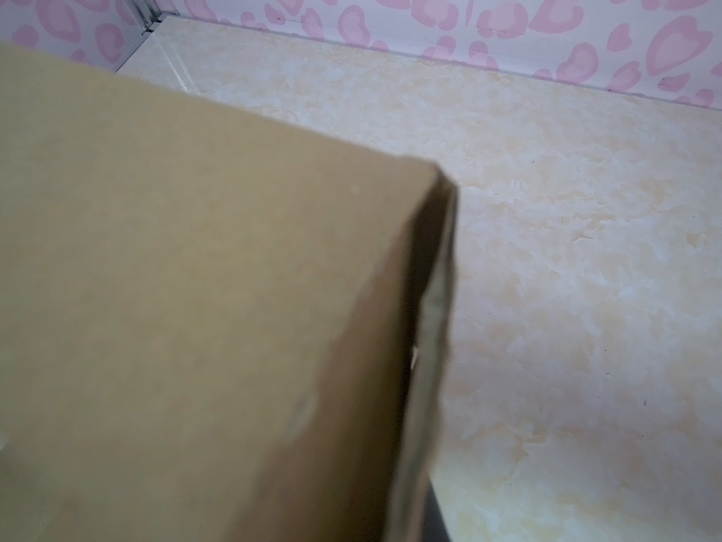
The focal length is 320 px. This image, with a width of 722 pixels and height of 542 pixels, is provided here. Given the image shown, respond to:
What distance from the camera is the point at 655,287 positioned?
333 mm

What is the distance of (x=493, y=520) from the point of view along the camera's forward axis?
0.260 meters

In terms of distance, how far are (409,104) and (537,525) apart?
1.655ft

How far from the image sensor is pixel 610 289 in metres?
0.336

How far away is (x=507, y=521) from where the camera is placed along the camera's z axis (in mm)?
259

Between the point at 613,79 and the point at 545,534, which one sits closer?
the point at 545,534

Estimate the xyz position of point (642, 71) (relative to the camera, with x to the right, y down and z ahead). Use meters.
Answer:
(0.444, -0.295, 0.460)

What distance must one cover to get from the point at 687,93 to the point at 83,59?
39.41 inches

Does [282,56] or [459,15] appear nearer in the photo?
[459,15]

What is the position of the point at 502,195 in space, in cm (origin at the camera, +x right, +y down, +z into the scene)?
(18.7, -9.2, 40.0)

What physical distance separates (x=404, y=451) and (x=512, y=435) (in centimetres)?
26.2

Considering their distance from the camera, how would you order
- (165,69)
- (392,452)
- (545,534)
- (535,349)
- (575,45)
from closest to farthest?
(392,452), (545,534), (535,349), (575,45), (165,69)

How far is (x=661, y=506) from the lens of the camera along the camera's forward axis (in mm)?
251

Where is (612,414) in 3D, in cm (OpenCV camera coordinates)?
(24.6, 13.1, 28.4)

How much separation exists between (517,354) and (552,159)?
10.72 inches

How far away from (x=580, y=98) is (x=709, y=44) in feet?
0.563

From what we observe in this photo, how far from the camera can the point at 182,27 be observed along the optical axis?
0.599 metres

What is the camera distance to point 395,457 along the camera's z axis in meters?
0.086

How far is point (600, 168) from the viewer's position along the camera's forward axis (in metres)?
0.409

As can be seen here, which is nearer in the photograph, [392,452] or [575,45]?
[392,452]

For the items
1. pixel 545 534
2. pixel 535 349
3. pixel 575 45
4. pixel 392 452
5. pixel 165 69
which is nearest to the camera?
pixel 392 452

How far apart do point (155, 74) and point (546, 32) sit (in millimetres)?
621

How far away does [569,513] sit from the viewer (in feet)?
0.840
